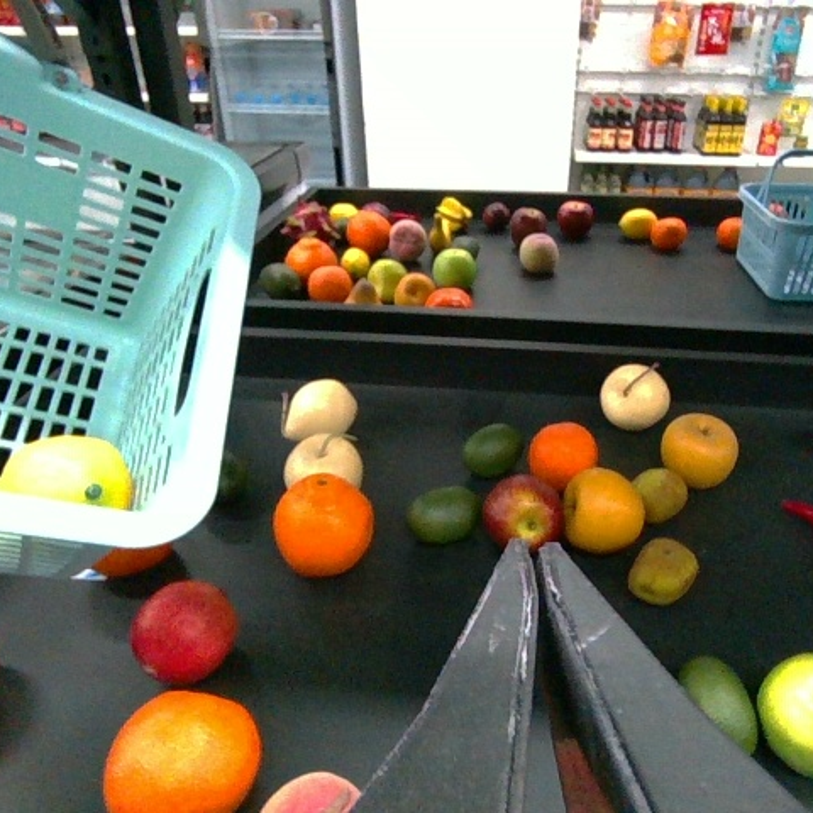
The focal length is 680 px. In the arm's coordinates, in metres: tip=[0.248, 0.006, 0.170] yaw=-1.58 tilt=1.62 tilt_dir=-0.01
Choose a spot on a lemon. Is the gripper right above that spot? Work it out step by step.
Lemon: at (66, 471)
Spot straight below the gripper: below the picture
Error right in the picture ≈ -0.239 m
Error up in the picture ≈ 0.240 m
Picture right, in the arm's axes = (cos(yaw), sin(yaw)) = (cos(-1.58), sin(-1.58)) = (-0.009, -1.000)
Picture up, in the arm's axes = (-sin(yaw), cos(yaw)) = (1.000, -0.009)
Move = error right × picture right + error up × picture up = -0.239 × (-0.009, -1.000) + 0.240 × (1.000, -0.009) = (0.242, 0.237) m
Goal = tip + move = (0.248, 0.006) + (0.242, 0.237) = (0.490, 0.243) m
Length of the move = √(0.242² + 0.237²) = 0.339 m
Lined up (within 0.02 m)? 0.339 ≥ 0.02, so no
